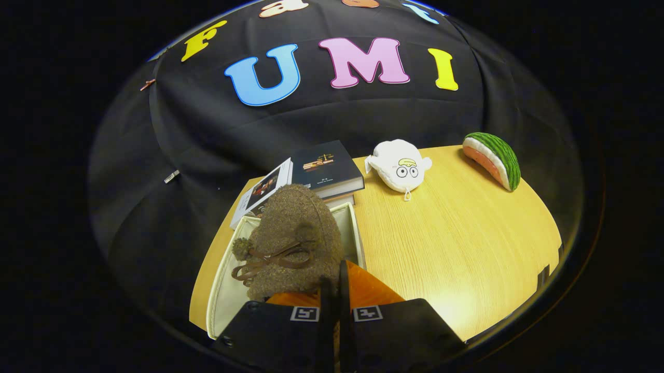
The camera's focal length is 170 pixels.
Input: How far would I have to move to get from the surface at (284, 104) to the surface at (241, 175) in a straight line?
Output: About 459 millimeters.
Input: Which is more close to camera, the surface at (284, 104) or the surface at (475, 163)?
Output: The surface at (475, 163).
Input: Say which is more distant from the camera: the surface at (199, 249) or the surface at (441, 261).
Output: The surface at (199, 249).
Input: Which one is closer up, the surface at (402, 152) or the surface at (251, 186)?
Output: The surface at (402, 152).
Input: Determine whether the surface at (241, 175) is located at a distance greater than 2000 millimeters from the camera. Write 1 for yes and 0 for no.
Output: 0
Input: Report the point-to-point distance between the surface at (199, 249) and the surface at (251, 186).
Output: About 529 millimeters.
